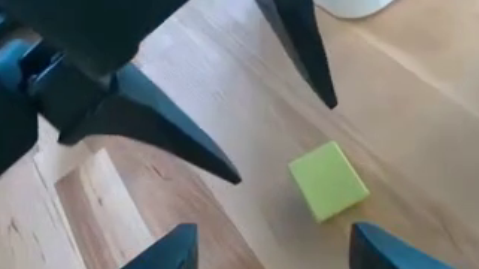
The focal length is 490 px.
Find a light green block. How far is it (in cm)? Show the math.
Position in the image: (332, 186)
Edge pixels: (303, 193), (352, 167)
Size in pixels = sqrt((352 - 303)**2 + (193 - 167)**2) = 55 px
True size ~ 3.0 cm
Distance from the camera = focal length * true size / size in pixels = 490 * 3.0 / 55 = 26.7 cm
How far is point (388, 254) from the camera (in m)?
0.087
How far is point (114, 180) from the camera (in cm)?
32.4
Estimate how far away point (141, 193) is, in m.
0.309
